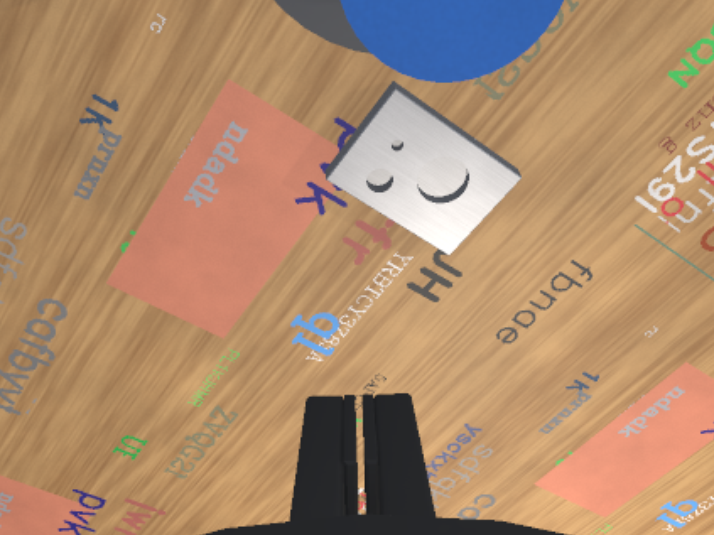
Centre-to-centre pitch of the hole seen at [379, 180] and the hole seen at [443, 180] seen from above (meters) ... 0.029 meters
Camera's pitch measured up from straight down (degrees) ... 34 deg
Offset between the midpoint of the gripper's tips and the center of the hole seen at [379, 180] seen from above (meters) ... 0.078 meters
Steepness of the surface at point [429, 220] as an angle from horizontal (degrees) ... 0 deg
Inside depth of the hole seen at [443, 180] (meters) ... 0.006 meters
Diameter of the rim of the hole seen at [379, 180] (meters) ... 0.012 meters
